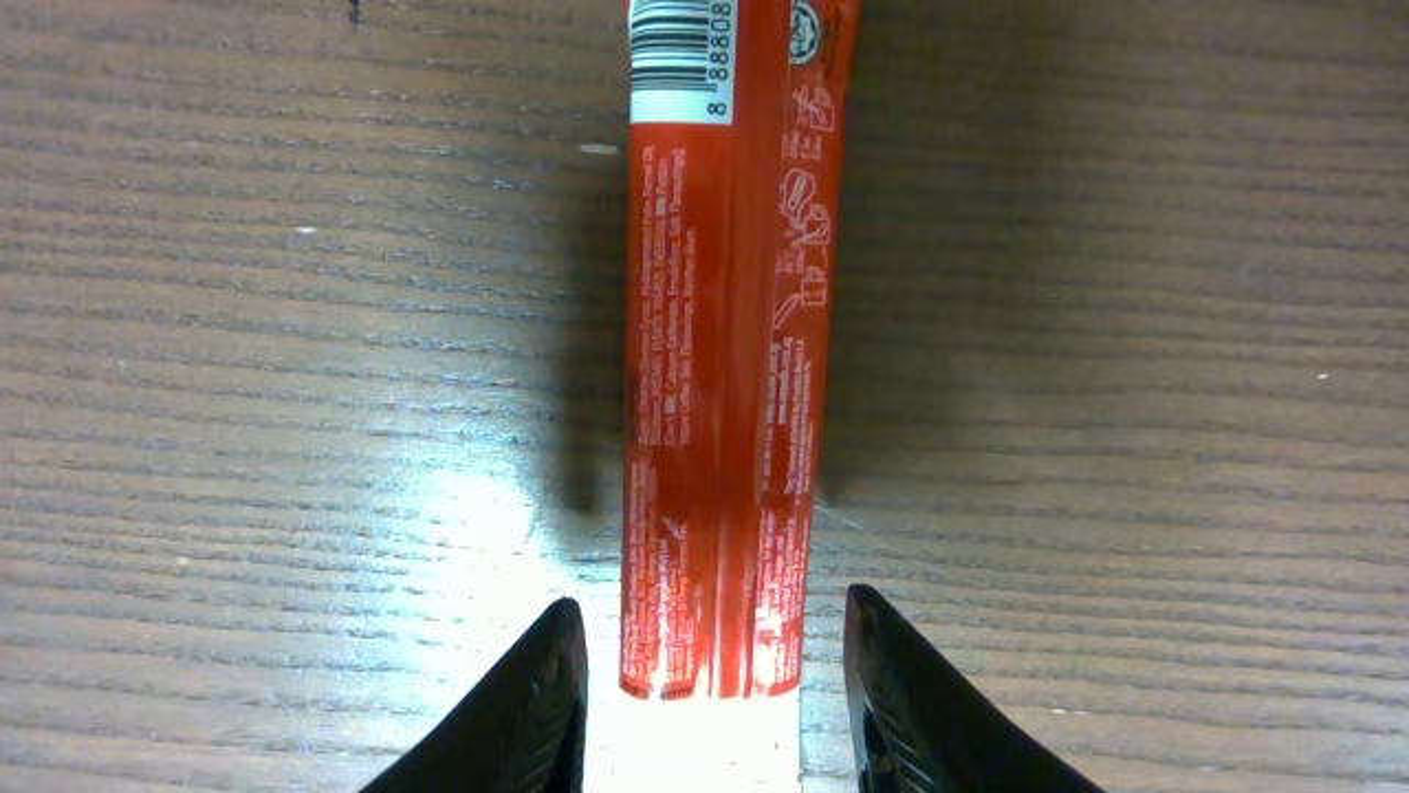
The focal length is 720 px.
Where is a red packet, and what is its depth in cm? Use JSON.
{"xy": [740, 62], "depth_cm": 8.4}
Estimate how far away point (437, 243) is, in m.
0.105
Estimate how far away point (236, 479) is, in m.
0.112
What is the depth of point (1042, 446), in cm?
11.3
